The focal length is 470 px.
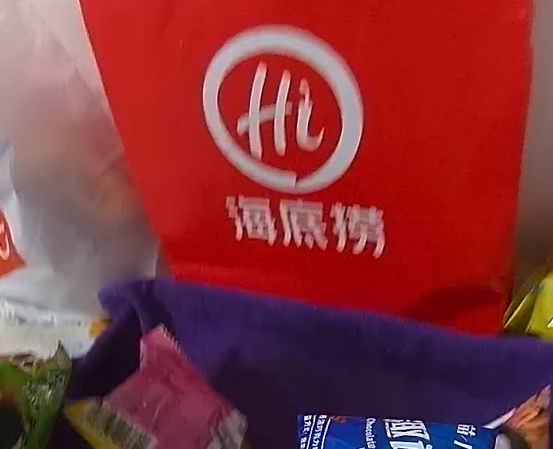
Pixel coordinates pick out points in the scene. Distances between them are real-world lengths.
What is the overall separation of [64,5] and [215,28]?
0.246 m

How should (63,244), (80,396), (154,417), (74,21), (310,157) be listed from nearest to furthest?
1. (154,417)
2. (310,157)
3. (80,396)
4. (63,244)
5. (74,21)

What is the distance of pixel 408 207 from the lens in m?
0.221

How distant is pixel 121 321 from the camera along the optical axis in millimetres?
316

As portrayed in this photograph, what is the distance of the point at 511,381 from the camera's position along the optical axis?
0.709 ft

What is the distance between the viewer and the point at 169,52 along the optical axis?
0.756ft

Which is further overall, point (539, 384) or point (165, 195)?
point (165, 195)

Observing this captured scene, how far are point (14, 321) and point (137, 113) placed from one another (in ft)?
0.912

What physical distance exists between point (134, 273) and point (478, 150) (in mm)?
260

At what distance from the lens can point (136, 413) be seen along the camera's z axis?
19.6 centimetres

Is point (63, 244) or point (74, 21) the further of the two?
point (74, 21)

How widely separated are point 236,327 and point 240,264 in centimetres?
4.1

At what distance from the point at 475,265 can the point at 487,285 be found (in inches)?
0.60

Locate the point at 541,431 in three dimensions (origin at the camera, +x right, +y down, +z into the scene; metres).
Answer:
(0.109, 0.084, 0.160)

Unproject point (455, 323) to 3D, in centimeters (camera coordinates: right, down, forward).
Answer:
(10.0, 5.4, 24.7)

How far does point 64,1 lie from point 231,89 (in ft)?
0.850

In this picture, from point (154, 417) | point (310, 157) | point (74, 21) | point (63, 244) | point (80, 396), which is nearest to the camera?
point (154, 417)

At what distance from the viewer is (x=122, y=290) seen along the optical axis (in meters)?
0.332

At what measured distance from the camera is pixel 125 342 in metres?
0.310

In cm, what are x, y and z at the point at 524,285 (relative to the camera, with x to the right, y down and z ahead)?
(14.9, 3.3, 25.7)

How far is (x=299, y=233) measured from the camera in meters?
0.261

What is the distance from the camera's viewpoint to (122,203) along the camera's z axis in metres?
0.339

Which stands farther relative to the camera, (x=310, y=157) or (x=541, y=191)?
(x=541, y=191)
